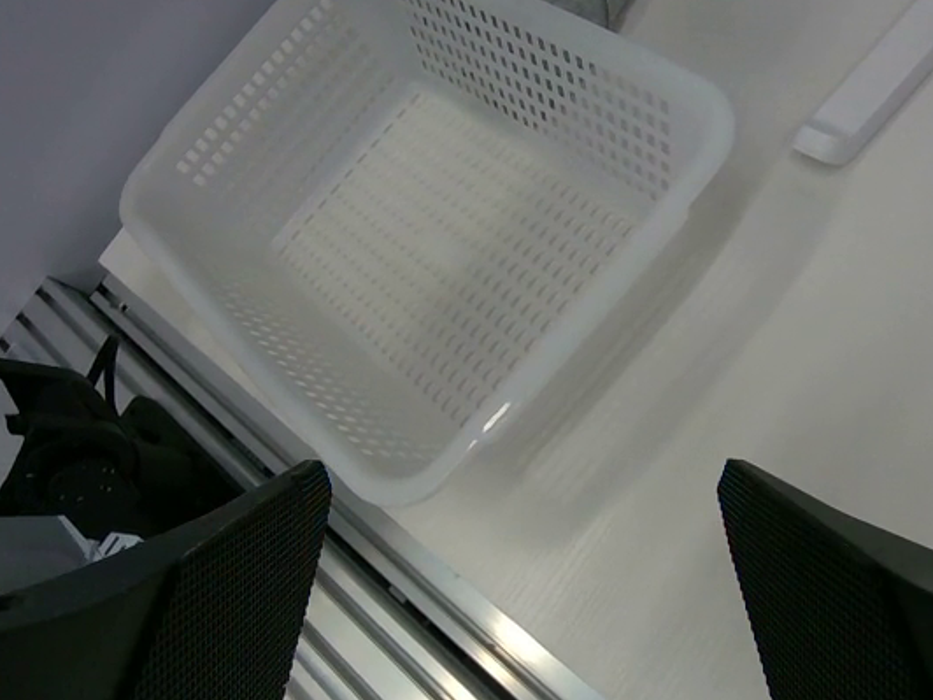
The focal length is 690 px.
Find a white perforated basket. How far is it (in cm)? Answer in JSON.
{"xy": [425, 178], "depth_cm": 51.4}
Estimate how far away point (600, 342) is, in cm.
42.1
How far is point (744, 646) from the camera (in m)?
0.342
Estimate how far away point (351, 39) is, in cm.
50.4
